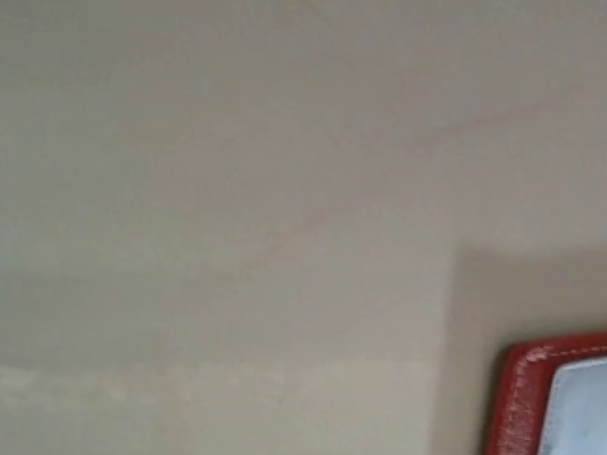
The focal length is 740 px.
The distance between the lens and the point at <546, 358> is 15.4 centimetres.
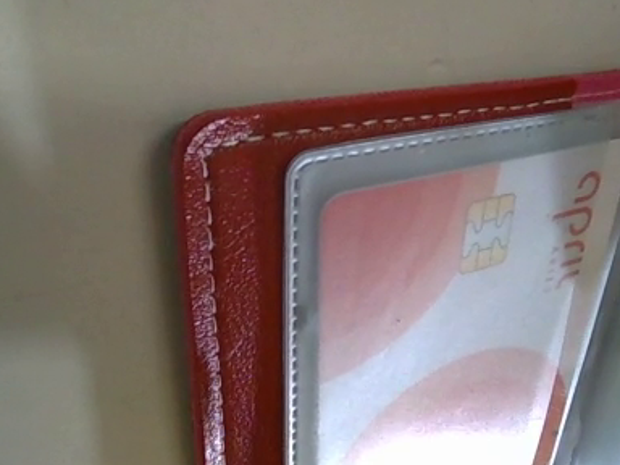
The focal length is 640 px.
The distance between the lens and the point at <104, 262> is 7.3 centimetres.
